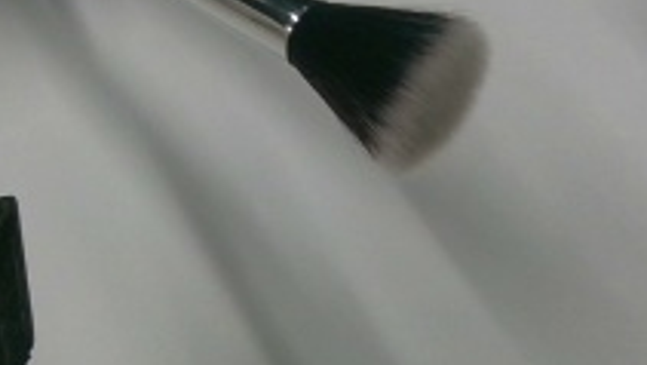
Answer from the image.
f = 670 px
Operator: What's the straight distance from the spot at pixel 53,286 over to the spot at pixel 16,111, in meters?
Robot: 0.053 m
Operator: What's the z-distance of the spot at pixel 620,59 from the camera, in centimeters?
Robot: Somewhere near 19.0 cm.
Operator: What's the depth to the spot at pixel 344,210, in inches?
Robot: About 6.8 in.
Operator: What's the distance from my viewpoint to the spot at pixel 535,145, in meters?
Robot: Approximately 0.180 m.
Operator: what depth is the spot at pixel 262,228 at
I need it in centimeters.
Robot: Close to 17.0 cm.
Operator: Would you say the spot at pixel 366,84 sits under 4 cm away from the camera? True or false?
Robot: false
